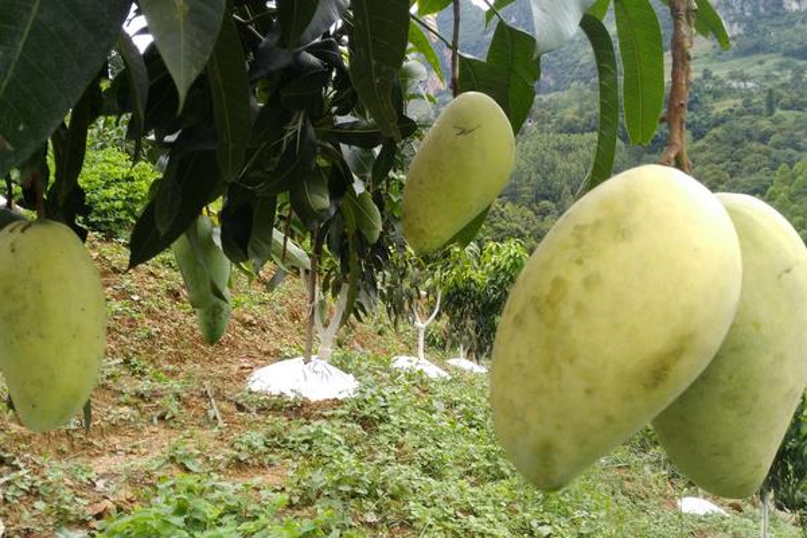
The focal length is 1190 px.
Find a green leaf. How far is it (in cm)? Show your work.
Pixel: (605, 101)
Opposite edges: (599, 19), (604, 179)
Size in the image = √((604 − 599)² + (179 − 19)²) = 160 px
Real size ≈ 15.0 cm
Distance = focal length × real size / size in the image = 1190 × 15.0 / 160 = 111.6 cm
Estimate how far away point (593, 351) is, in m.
1.000
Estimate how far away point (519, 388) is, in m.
1.008
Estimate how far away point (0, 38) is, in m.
1.010
